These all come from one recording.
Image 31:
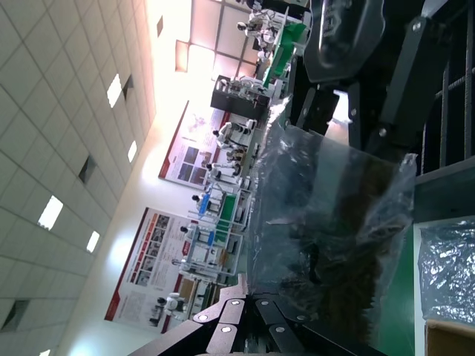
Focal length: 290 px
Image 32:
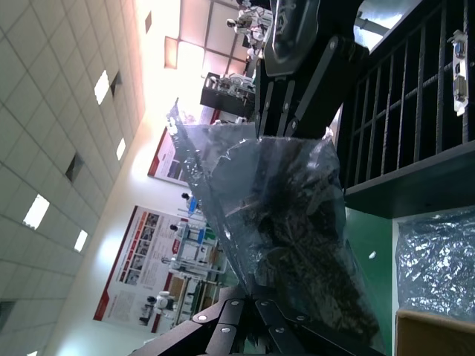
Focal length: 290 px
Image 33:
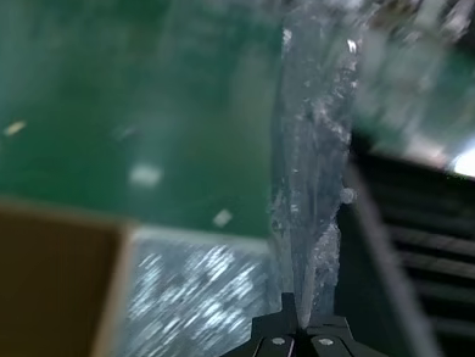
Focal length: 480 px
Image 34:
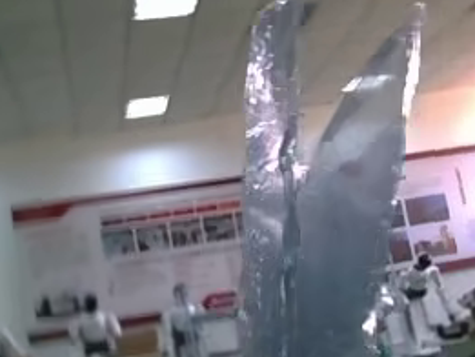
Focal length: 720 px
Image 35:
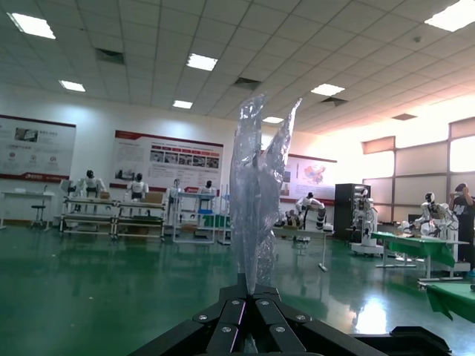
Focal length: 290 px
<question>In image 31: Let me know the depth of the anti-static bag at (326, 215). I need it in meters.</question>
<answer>about 0.18 m</answer>
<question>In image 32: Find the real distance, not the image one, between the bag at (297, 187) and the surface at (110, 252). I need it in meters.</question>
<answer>about 7.41 m</answer>
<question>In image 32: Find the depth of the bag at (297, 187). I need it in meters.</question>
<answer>about 0.20 m</answer>
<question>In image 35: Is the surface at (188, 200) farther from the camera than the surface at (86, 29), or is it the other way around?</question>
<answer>the surface at (188, 200)</answer>
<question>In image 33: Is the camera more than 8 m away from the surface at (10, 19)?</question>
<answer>no</answer>
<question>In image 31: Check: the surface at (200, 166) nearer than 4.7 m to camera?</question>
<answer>no</answer>
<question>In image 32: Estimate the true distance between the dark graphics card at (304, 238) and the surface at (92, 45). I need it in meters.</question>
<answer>about 4.97 m</answer>
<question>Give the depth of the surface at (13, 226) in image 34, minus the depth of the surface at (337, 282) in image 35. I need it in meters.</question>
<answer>3.88 m</answer>
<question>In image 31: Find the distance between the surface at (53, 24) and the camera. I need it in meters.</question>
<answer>about 4.01 m</answer>
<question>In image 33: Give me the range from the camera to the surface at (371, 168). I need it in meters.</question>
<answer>about 0.56 m</answer>
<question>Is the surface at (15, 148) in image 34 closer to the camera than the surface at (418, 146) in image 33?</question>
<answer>no</answer>
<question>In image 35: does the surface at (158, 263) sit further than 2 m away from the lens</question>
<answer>yes</answer>
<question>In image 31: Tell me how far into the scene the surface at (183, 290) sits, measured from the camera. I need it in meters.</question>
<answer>about 6.78 m</answer>
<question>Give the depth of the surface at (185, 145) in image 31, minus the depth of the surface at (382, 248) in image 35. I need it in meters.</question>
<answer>2.67 m</answer>
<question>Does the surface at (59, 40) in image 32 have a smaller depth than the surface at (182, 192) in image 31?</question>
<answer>yes</answer>
